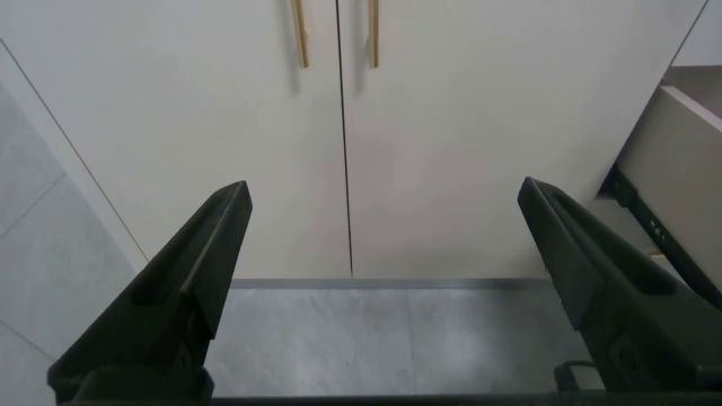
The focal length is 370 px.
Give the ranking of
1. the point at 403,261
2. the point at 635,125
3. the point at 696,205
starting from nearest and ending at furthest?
the point at 696,205, the point at 635,125, the point at 403,261

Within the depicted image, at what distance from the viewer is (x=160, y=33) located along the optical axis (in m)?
0.414

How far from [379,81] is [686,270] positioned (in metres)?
0.457

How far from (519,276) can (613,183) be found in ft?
0.802

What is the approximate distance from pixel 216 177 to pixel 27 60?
0.824 feet

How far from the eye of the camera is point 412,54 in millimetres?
431

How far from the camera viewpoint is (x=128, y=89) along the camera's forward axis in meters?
0.461

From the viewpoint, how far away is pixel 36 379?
0.505 metres

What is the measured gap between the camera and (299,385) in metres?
0.694

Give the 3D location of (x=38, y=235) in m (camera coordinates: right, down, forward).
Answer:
(-0.446, 0.041, 0.513)

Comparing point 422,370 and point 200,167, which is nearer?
point 200,167

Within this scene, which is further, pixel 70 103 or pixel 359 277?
pixel 359 277

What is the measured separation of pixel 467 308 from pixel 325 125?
0.528 meters

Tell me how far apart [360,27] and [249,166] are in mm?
250

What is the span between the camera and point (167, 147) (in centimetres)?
51.9

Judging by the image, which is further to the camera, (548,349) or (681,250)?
(548,349)

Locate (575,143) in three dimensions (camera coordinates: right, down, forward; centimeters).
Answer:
(30.7, -8.8, 51.9)

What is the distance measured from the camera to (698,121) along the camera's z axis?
44.2cm

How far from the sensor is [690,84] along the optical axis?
46.9 cm

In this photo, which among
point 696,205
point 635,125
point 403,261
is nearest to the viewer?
point 696,205

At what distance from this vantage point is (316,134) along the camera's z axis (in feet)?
1.654

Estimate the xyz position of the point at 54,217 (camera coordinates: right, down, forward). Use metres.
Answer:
(-0.447, 0.017, 0.540)

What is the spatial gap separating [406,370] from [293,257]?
308 millimetres
